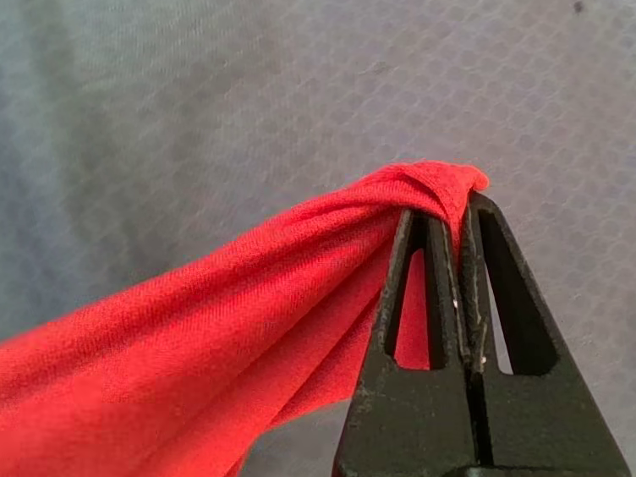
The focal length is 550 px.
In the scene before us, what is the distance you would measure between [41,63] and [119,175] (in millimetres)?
49

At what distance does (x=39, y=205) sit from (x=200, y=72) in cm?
8.4

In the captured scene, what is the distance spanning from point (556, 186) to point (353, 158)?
10.3 centimetres

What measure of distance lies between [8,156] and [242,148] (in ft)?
0.30

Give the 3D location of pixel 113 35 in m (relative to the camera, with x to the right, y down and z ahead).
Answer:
(-0.079, -0.080, 0.226)

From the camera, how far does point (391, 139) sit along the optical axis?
0.672 ft

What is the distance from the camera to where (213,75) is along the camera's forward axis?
219 millimetres

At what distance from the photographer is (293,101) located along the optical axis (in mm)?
224

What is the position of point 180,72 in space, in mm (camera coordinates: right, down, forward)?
(-52, -65, 221)

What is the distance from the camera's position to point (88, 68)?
0.22m

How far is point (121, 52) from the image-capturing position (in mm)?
223

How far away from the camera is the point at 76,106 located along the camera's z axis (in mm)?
221

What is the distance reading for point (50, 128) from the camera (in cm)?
22.2

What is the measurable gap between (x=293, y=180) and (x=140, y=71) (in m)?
0.07

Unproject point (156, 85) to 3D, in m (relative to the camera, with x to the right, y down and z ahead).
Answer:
(-0.061, -0.059, 0.220)

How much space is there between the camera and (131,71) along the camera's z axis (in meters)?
0.22

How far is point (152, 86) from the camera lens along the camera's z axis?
0.723 feet
